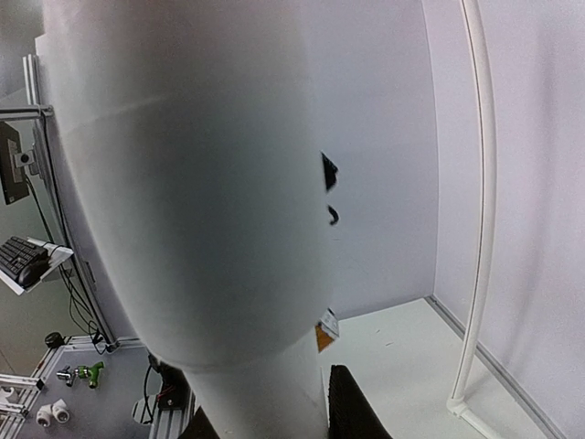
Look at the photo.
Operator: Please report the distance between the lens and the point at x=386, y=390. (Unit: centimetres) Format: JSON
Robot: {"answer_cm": 61.9}
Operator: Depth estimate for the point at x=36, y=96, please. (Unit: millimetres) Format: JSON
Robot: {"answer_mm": 599}
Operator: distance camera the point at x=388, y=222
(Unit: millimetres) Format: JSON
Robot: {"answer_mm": 865}
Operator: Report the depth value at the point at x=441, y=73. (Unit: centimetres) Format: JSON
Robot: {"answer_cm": 70.8}
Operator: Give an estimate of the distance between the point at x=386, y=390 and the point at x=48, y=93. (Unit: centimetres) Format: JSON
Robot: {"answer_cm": 112.0}
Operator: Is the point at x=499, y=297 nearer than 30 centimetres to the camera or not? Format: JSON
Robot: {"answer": false}
